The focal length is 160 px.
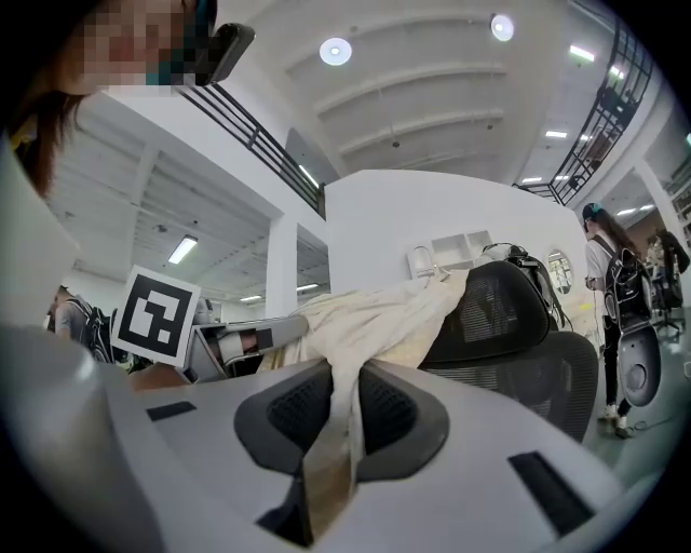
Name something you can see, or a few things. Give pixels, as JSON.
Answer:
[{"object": "office chair", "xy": [518, 313]}]

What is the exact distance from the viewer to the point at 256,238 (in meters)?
2.46

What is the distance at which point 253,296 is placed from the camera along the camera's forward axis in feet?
16.07

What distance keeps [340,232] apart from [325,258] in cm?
112.2

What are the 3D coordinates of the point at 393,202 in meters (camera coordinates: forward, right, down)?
(2.222, 0.694, -1.117)

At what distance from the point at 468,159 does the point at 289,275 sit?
6.89m

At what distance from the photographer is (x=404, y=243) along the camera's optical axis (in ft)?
6.64

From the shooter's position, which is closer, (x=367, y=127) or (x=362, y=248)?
(x=362, y=248)

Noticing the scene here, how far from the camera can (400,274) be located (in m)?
1.96

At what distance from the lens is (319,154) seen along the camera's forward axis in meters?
3.33

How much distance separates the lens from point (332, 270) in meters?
2.38

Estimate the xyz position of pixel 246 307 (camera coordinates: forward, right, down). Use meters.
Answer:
(5.751, -3.886, 1.126)

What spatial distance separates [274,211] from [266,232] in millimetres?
867

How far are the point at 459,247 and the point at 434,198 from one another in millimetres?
821

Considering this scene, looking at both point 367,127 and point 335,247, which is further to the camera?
point 367,127

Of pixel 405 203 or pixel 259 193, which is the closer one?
pixel 259 193

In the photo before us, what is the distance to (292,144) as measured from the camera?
143.99 inches

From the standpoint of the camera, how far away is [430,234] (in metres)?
1.91
